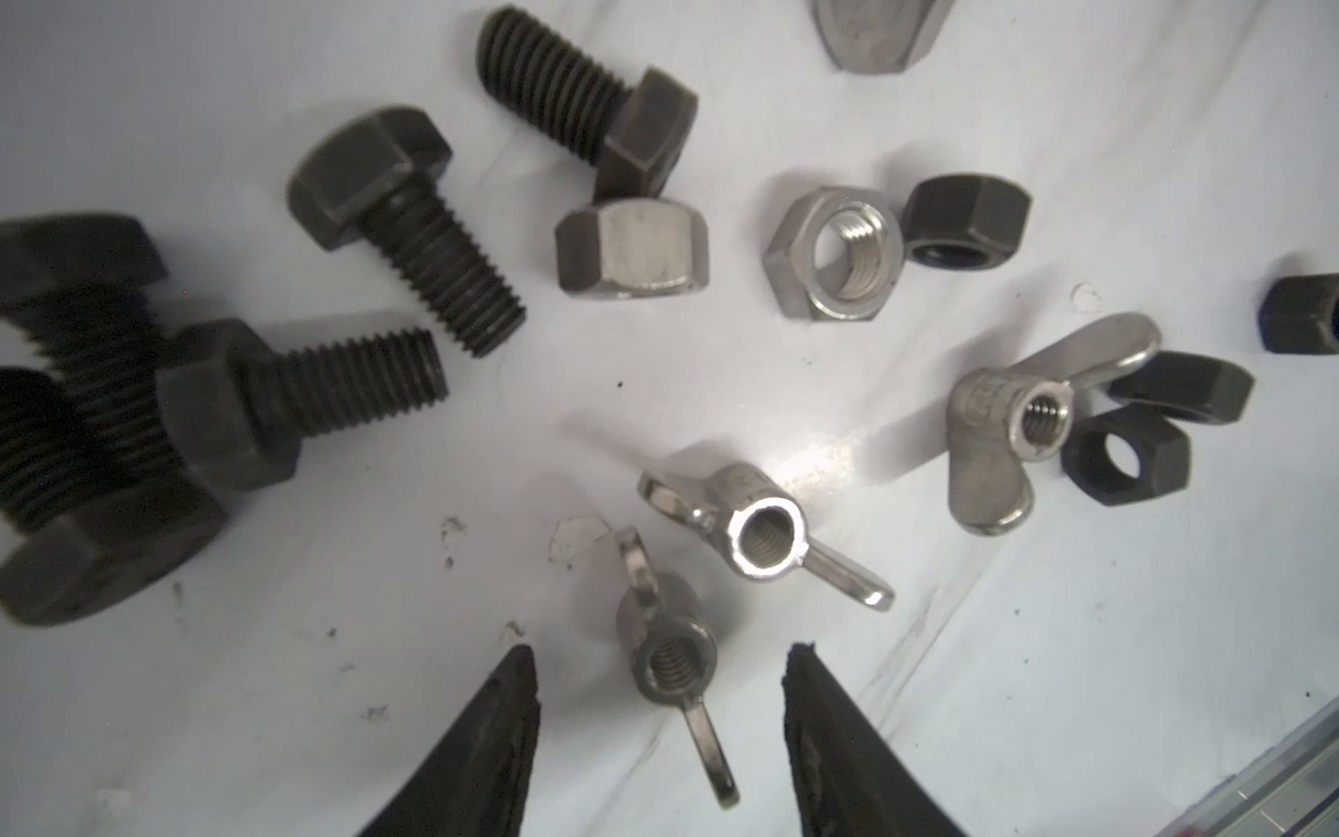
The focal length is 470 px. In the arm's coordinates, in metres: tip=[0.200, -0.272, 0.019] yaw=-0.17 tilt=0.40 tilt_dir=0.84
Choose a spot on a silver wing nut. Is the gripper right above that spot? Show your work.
Silver wing nut: at (674, 663)
Spot straight below the gripper: (658, 677)
Offset right in the picture: about 0.004 m
Offset up in the picture: about 0.003 m
Picture right, in the arm's axes = (cos(yaw), sin(yaw)) = (cos(-0.17), sin(-0.17)) = (0.986, -0.169)
Picture up, in the arm's axes = (-sin(yaw), cos(yaw)) = (0.169, 0.986)
Move = offset right * picture right + offset up * picture up = 0.004 * (0.986, -0.169) + 0.003 * (0.169, 0.986) = (0.004, 0.002) m
Target = tip + move = (0.200, -0.272) + (0.004, 0.002) = (0.204, -0.270) m
Distance to move = sqrt(0.004^2 + 0.002^2) = 0.004 m
Lined up (within 0.02 m)? 0.004 < 0.02, so yes
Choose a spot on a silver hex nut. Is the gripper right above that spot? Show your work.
Silver hex nut: at (834, 253)
Spot straight below the gripper: (658, 677)
Offset right in the picture: about 0.042 m
Offset up in the picture: about 0.080 m
Picture right, in the arm's axes = (cos(yaw), sin(yaw)) = (cos(-0.17), sin(-0.17)) = (0.986, -0.169)
Picture up, in the arm's axes = (-sin(yaw), cos(yaw)) = (0.169, 0.986)
Move = offset right * picture right + offset up * picture up = 0.042 * (0.986, -0.169) + 0.080 * (0.169, 0.986) = (0.055, 0.072) m
Target = tip + move = (0.200, -0.272) + (0.055, 0.072) = (0.255, -0.200) m
Distance to move = sqrt(0.055^2 + 0.072^2) = 0.091 m
Lined up (within 0.02 m)? 0.091 >= 0.02, so no
